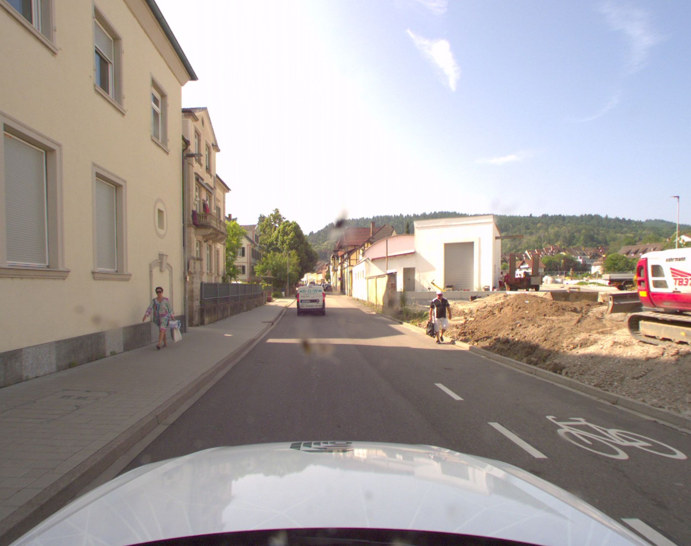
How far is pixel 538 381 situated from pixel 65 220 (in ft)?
30.6

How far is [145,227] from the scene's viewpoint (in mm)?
10279

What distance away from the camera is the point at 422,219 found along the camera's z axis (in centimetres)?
3268

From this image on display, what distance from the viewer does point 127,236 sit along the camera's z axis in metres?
9.27

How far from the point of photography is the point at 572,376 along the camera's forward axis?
23.3 ft

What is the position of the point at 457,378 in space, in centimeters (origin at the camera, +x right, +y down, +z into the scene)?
(205, 196, 715)

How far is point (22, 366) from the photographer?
221 inches

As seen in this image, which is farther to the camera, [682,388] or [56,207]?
[56,207]

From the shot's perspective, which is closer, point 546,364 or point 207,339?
point 546,364

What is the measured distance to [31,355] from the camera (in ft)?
19.1

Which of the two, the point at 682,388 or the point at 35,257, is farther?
the point at 35,257

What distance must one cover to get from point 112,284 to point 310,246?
215ft

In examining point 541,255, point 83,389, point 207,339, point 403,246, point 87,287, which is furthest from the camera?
point 403,246

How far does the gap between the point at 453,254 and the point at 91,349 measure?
28.5 meters

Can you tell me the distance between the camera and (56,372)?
6345 mm

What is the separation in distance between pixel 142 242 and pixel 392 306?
51.0ft

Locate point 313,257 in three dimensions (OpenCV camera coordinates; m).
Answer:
(-6.33, -2.66, 70.79)

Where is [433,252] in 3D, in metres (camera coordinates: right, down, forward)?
(7.15, -1.59, 32.35)

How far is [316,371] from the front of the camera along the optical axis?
7557 millimetres

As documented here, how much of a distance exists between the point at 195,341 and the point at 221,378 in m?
4.62

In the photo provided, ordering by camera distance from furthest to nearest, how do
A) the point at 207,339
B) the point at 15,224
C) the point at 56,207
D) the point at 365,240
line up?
the point at 365,240 → the point at 207,339 → the point at 56,207 → the point at 15,224

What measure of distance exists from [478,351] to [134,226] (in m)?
9.77

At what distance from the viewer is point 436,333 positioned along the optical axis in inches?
485
